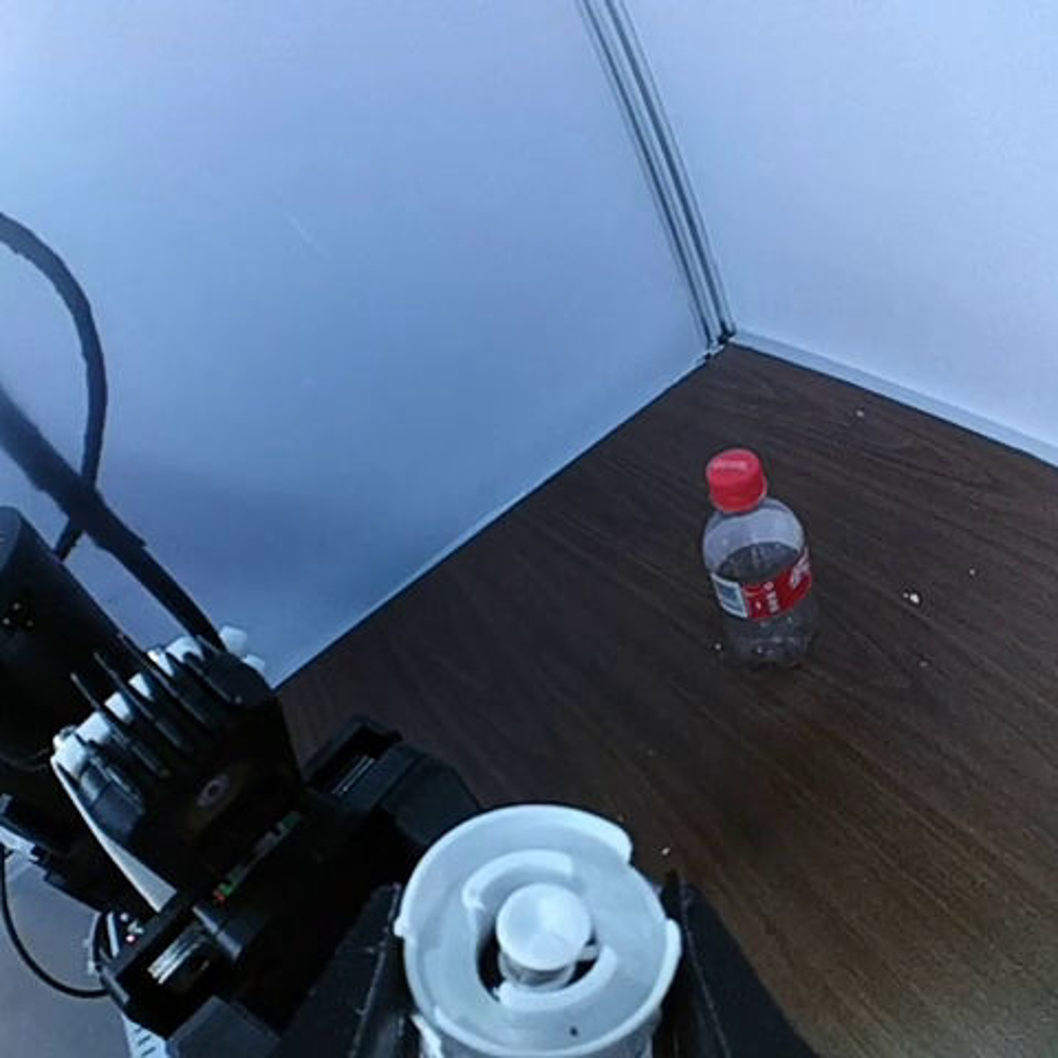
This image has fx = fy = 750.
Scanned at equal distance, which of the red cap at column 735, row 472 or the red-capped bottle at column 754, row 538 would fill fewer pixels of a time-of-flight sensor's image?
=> the red cap
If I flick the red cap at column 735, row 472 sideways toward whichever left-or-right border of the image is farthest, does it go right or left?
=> left
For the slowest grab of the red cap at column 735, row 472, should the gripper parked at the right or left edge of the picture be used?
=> left
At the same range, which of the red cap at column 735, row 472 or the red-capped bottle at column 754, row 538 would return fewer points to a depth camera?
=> the red cap
